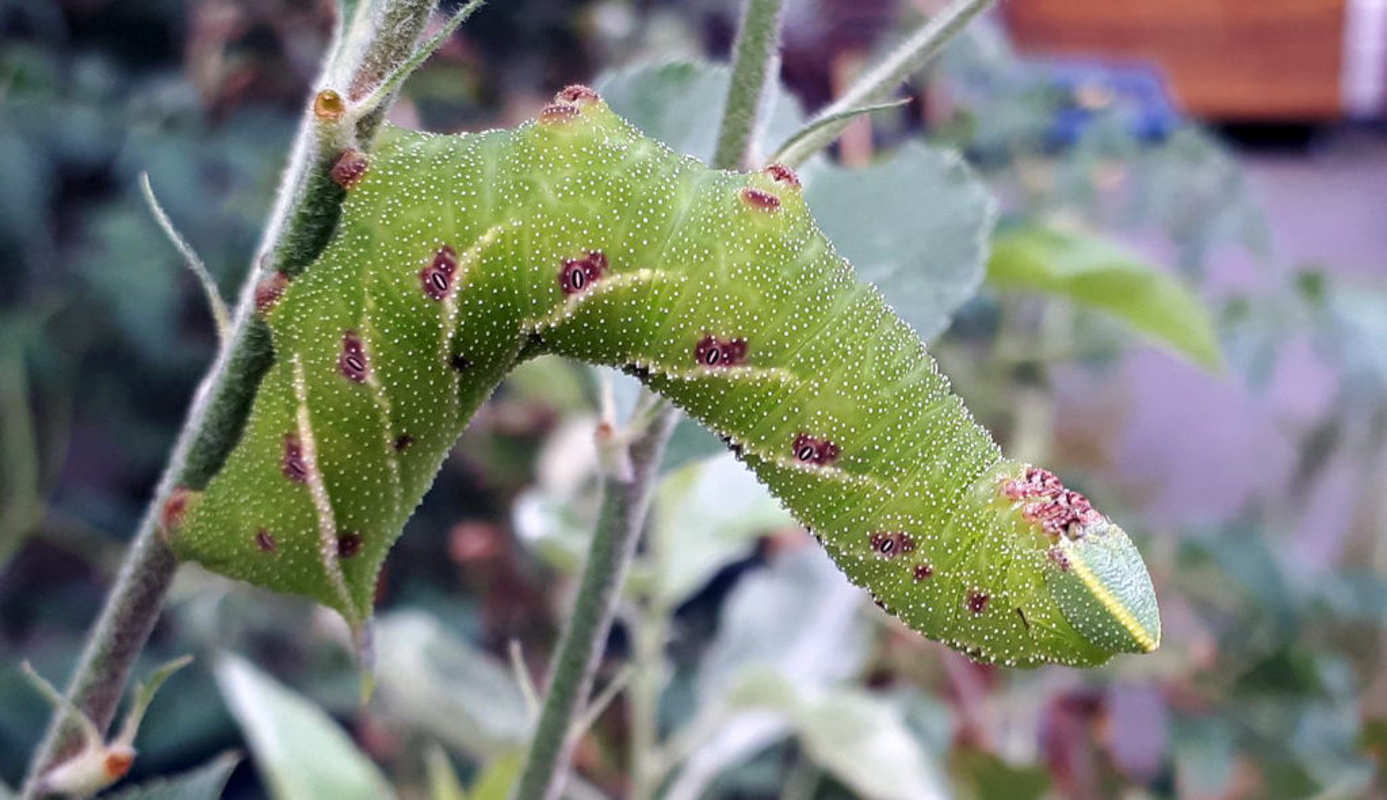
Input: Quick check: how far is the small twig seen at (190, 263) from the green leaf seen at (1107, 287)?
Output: Around 8.3cm.
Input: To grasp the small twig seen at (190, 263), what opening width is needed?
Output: Around 0.1cm.
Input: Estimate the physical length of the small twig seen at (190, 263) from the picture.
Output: Around 1.1cm.
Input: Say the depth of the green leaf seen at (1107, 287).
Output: Around 13.8cm.
